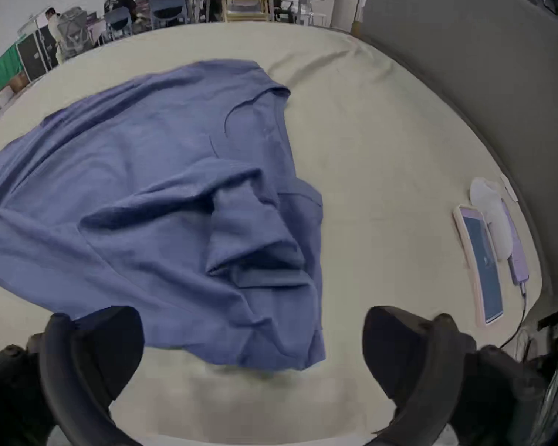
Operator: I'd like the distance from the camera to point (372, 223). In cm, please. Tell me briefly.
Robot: Approximately 18.8 centimetres.
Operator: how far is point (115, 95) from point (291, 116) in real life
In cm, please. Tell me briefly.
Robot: Looks like 29.7 centimetres.
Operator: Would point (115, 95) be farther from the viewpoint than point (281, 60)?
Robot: no
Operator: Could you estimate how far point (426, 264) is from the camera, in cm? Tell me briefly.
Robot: 17.6 centimetres.
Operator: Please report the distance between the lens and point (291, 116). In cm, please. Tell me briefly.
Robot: The depth is 25.3 centimetres.
